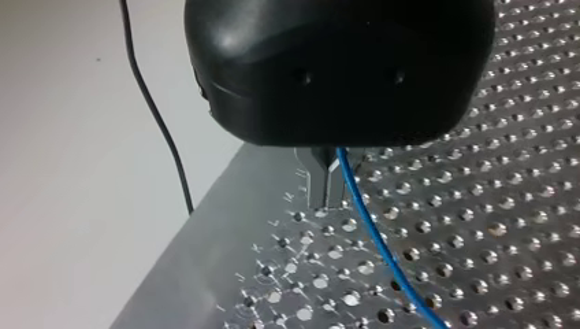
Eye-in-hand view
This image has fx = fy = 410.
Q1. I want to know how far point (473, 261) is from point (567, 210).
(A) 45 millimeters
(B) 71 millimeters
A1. B

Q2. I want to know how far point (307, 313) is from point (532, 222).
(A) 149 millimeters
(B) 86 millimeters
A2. A

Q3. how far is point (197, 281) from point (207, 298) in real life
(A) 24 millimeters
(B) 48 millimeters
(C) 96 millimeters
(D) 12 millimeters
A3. D

